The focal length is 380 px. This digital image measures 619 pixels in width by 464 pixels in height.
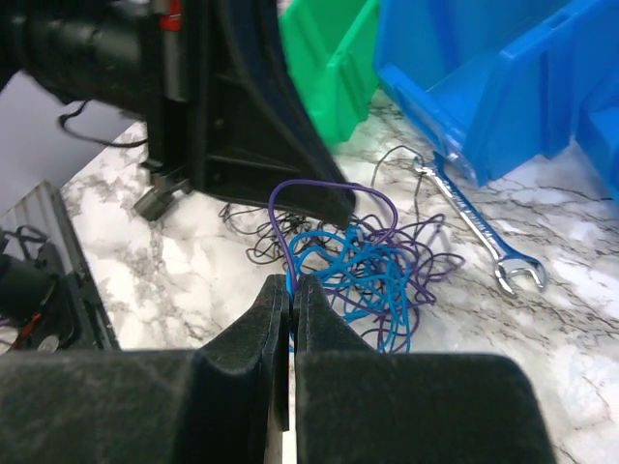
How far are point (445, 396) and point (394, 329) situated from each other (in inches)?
9.20

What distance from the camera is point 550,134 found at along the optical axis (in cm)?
26.2

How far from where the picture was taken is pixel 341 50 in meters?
0.335

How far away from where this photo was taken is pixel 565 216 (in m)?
0.257

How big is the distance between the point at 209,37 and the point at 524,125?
0.207 m

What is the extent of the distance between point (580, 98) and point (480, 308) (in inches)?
5.81

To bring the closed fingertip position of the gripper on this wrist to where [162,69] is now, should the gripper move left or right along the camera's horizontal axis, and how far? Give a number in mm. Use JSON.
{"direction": "left", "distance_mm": 58}

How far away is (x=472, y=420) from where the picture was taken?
30 mm

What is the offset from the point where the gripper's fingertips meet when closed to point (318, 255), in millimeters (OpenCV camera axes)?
(12, -2, 167)

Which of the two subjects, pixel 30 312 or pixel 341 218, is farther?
pixel 30 312

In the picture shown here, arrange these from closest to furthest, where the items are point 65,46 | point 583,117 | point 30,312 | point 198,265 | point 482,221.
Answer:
point 65,46 → point 583,117 → point 482,221 → point 198,265 → point 30,312

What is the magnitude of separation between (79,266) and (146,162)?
357 millimetres

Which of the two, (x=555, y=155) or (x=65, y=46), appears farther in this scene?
(x=555, y=155)

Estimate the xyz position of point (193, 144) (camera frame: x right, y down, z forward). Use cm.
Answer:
(-5.8, -4.4, 18.7)

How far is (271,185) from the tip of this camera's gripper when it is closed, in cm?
7.3

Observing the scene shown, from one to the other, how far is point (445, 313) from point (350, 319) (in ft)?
0.213

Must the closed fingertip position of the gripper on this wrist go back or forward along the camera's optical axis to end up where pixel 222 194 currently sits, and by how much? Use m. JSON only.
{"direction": "forward", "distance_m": 0.054}

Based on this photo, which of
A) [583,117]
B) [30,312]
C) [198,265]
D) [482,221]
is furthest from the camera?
[30,312]

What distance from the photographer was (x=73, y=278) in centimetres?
45.7

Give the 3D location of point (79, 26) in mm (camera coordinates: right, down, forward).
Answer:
(-110, -99, 178)

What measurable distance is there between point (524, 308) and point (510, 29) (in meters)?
0.265

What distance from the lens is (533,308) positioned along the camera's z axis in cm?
23.5

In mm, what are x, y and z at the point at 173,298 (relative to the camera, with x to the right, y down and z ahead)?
(-135, 63, 370)

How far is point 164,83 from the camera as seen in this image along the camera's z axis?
0.542ft

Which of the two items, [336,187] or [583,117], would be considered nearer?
[336,187]

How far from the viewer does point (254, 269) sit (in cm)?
34.6

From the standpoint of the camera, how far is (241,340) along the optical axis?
0.271 ft
